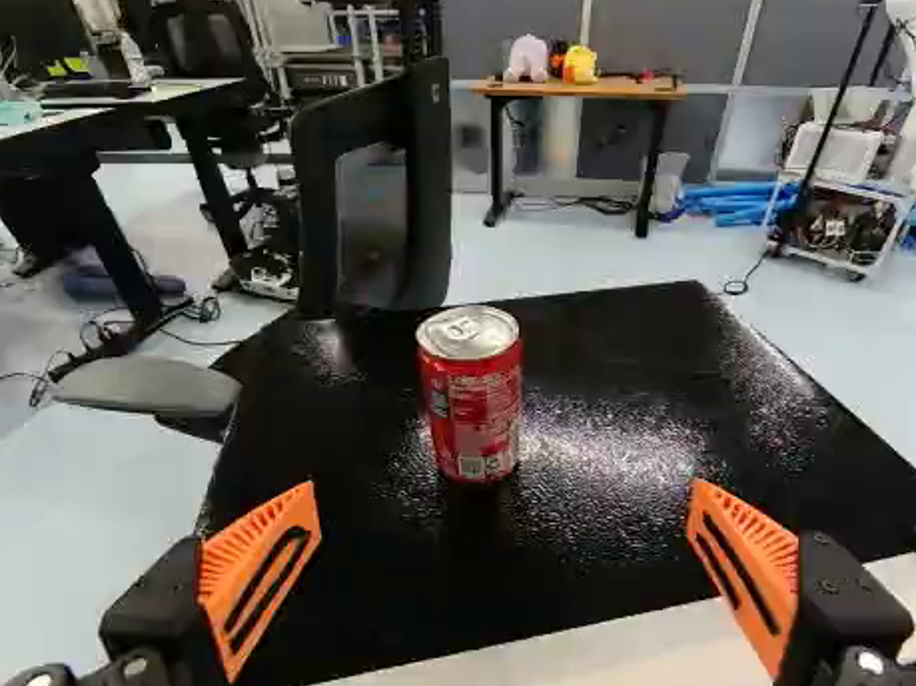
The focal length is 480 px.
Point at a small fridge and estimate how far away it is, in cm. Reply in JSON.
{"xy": [599, 342], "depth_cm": 44.2}
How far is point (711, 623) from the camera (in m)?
0.241
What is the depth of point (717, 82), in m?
2.571
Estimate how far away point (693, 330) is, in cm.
45.5
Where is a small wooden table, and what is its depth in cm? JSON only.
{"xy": [577, 88], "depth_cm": 224.1}
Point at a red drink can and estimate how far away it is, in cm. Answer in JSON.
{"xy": [471, 395], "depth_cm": 25.7}
